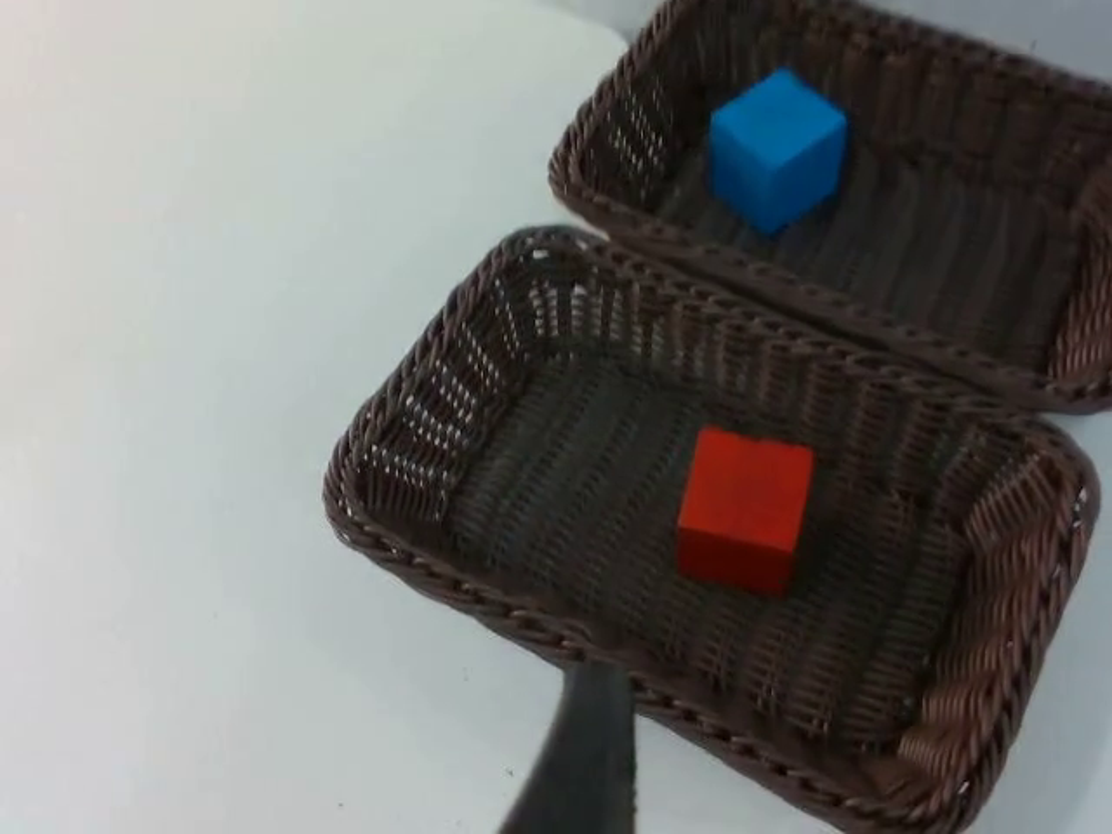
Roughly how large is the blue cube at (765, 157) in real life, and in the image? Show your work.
Real size ≈ 7.4 cm
Edges: (716, 195), (834, 106)
Apparent size = √((834 - 716)² + (195 - 106)²) = 148 px
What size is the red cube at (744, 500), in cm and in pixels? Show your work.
Real size ≈ 6.5 cm
Edges: (727, 582), (758, 440)
Apparent size = √((758 - 727)² + (582 - 440)²) = 145 px
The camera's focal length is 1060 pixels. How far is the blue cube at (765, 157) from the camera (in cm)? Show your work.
Depth = focal length × real size / apparent size = 1060 × 7.4 / 148 = 53.0 cm
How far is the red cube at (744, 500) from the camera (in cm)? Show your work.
Depth = focal length × real size / apparent size = 1060 × 6.5 / 145 = 47.5 cm
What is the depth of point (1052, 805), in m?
0.433
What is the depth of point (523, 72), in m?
0.664
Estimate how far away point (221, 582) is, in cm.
51.0
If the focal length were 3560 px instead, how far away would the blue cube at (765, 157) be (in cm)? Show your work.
Depth = focal length × real size / apparent size = 3560 × 7.4 / 148 = 178.0 cm
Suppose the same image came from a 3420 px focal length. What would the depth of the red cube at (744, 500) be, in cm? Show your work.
Depth = focal length × real size / apparent size = 3420 × 6.5 / 145 = 153.3 cm
